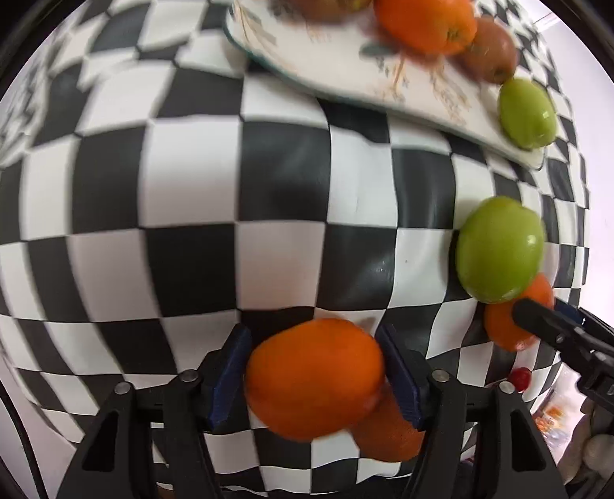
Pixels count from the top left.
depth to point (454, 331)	0.124 m.
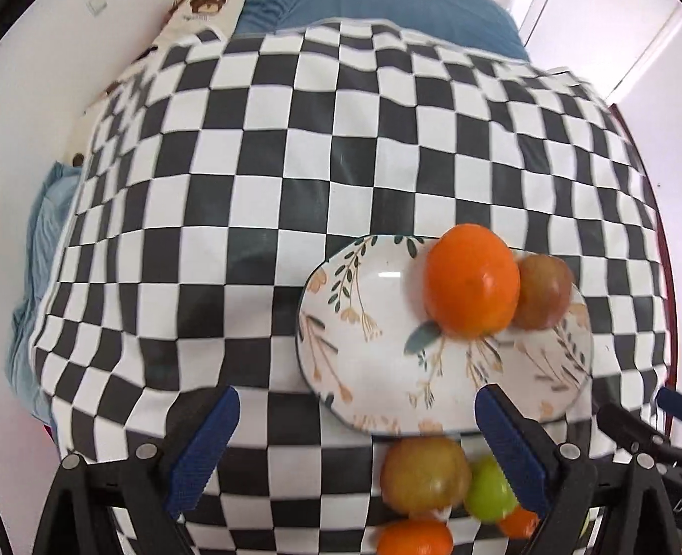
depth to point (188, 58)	0.222 m.
